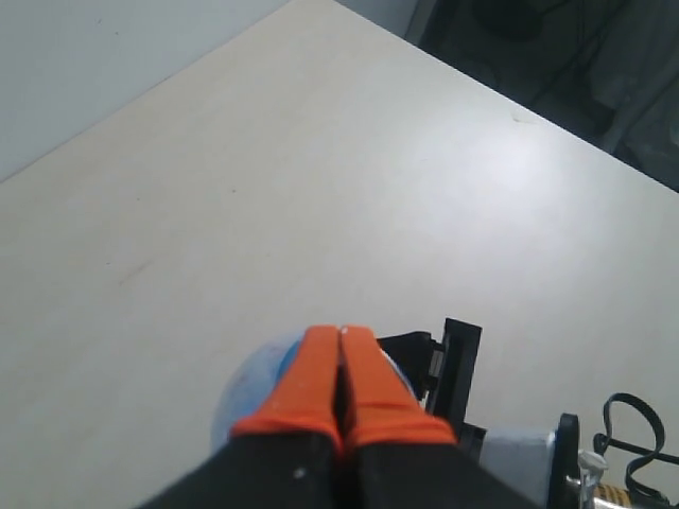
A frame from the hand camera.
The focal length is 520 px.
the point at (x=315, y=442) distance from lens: 3 inches
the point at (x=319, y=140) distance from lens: 21 inches
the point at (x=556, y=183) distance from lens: 22 inches
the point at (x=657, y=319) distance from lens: 19 inches
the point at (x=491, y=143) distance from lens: 23 inches
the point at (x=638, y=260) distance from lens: 21 inches
